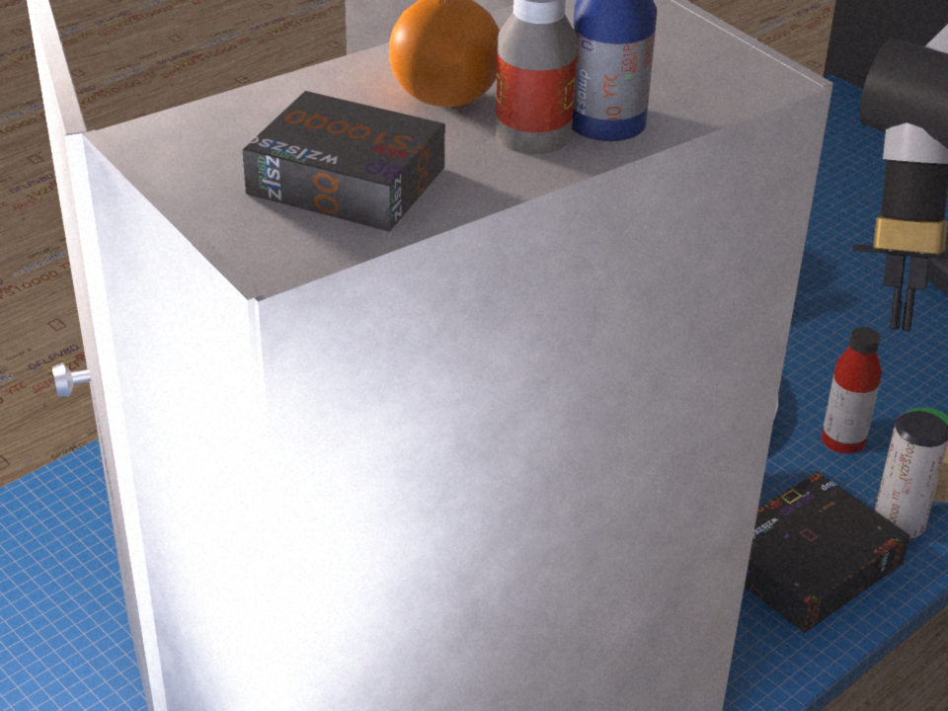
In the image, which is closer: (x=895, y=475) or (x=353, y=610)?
(x=353, y=610)

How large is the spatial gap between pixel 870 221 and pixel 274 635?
132.7 centimetres

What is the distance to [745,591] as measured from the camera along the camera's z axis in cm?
159.0

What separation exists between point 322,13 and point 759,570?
299.7cm

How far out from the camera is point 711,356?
112.8 centimetres

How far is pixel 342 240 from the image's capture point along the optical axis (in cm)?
89.8

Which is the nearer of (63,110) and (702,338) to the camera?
(63,110)

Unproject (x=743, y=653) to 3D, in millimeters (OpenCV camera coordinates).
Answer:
(254, 281, 1526)

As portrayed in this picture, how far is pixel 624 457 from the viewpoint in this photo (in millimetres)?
1130

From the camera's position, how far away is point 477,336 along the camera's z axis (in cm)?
96.9

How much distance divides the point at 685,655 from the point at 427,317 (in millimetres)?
524

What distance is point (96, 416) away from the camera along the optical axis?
53.18 inches

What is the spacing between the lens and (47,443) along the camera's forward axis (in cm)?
289.7

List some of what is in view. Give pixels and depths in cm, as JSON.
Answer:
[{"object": "can", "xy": [912, 470], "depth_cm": 158.9}]

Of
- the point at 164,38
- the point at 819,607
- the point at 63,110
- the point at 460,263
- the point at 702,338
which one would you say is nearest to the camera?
the point at 460,263

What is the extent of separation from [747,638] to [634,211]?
2.206ft

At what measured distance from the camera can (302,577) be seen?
991 mm

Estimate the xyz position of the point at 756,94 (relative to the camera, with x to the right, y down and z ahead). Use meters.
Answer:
(0.182, -0.168, 1.039)
